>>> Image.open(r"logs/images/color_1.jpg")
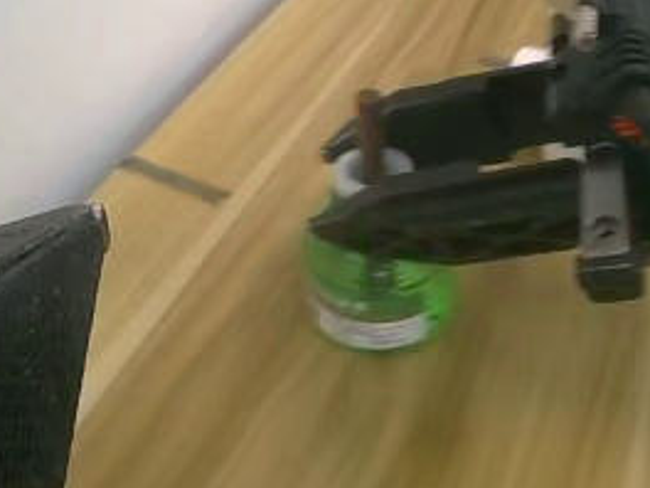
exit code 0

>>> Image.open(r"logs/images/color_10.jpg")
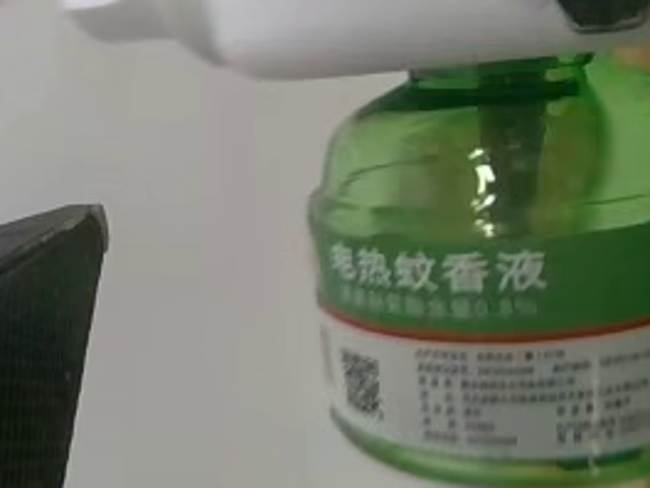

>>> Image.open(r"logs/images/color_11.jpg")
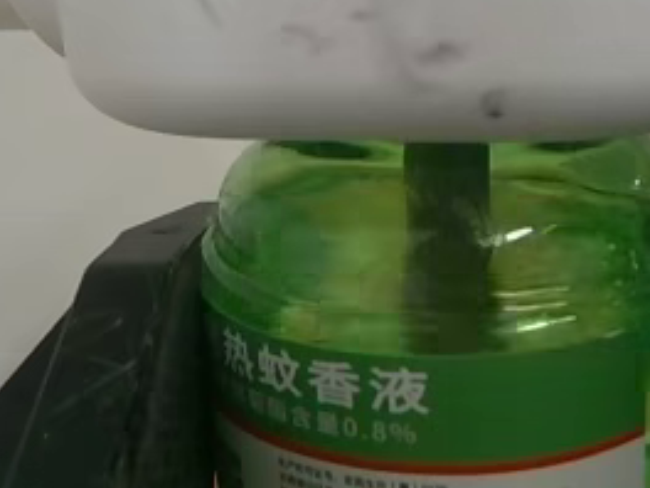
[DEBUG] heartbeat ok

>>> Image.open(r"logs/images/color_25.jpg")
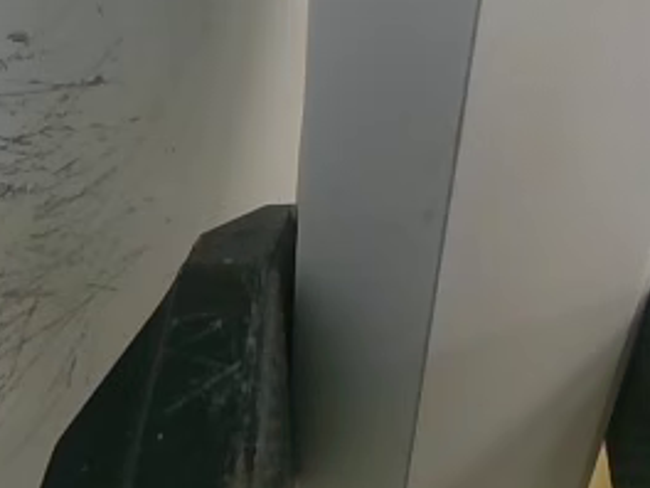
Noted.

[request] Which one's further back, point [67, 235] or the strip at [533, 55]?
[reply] point [67, 235]
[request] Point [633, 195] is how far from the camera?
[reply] 6.8 cm
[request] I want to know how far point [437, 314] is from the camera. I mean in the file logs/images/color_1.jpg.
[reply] 28.4 cm
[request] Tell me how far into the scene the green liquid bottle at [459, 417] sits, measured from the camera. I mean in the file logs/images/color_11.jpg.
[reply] 6.7 cm
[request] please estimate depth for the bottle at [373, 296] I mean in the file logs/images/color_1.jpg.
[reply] 27.6 cm
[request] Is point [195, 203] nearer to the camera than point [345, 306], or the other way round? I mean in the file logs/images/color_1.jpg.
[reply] point [345, 306]
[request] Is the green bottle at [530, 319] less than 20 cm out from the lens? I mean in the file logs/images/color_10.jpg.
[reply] yes
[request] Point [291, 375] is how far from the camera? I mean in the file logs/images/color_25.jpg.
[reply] 8.3 cm
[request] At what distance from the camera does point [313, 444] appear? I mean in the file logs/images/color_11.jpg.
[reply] 7.0 cm
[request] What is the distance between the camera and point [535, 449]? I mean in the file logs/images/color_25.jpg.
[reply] 8.2 cm
